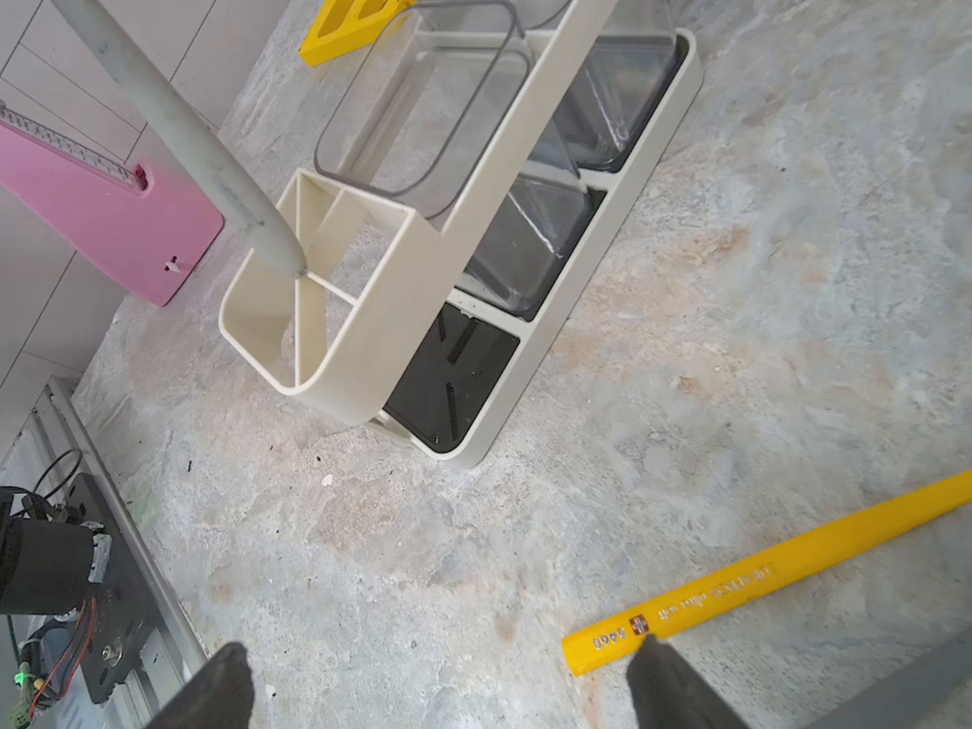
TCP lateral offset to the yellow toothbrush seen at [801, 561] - Right: 119 millimeters.
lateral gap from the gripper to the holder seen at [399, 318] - Left: 17 millimeters.
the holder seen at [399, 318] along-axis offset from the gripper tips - 106 millimeters.
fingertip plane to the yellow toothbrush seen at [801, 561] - 65 millimeters.
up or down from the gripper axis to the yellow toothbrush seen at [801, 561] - Down.
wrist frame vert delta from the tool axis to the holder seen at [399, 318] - Up: 24 millimeters.
